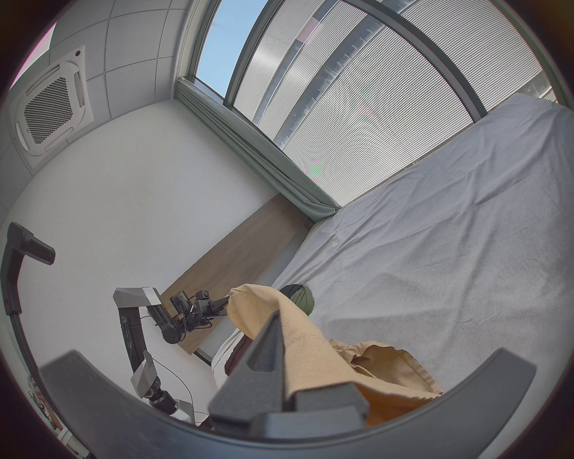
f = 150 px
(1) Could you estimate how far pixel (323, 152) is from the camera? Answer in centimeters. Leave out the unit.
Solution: 117.0
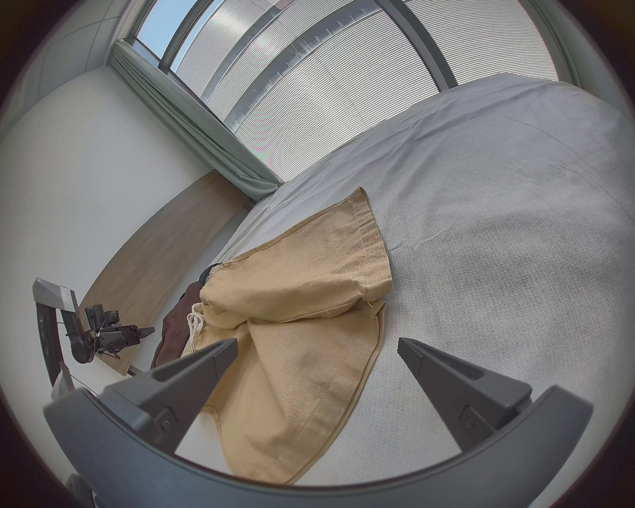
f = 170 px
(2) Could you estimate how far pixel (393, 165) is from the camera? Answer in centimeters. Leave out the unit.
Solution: 28.9
